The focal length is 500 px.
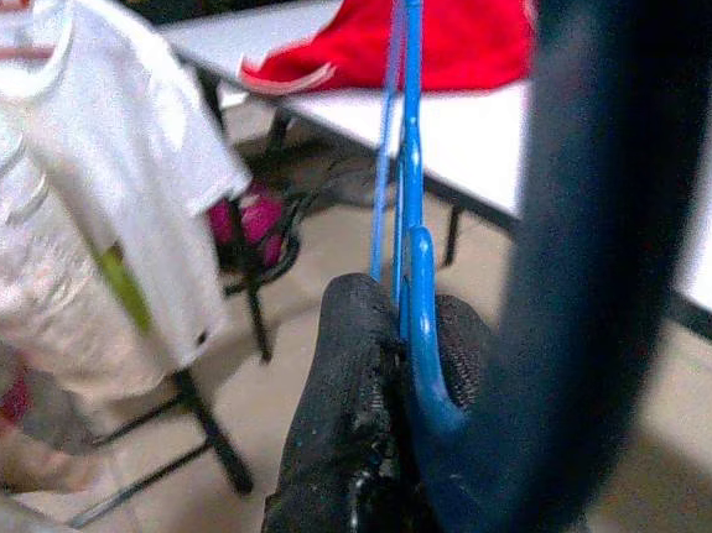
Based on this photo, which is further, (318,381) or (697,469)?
(697,469)

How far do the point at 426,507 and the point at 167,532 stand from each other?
0.921 metres

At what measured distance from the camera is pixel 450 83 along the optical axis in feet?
1.542

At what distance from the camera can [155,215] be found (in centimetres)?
65.3

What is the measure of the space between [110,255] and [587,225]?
657 mm

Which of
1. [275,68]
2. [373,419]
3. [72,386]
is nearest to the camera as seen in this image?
[373,419]

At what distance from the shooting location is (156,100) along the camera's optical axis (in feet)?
1.886

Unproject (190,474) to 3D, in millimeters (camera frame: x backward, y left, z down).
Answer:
(-897, 297, 373)

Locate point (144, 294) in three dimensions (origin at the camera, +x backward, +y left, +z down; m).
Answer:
(-0.676, 0.285, 0.038)

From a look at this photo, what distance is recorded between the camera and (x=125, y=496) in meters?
0.887

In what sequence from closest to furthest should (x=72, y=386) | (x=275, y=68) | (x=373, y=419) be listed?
(x=373, y=419) < (x=275, y=68) < (x=72, y=386)

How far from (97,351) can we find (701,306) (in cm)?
64.2

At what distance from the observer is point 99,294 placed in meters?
0.608

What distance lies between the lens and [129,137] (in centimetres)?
59.6

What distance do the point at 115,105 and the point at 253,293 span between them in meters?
0.448

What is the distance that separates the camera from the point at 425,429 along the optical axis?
61mm

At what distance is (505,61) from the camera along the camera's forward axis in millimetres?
483

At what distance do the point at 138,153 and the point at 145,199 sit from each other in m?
0.059

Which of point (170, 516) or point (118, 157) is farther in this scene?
point (170, 516)

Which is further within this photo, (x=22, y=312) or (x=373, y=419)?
(x=22, y=312)

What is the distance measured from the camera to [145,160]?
0.615 m

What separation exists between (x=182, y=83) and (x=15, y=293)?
29.4 centimetres

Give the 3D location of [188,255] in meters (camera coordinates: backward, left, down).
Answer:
(-0.712, 0.236, -0.016)
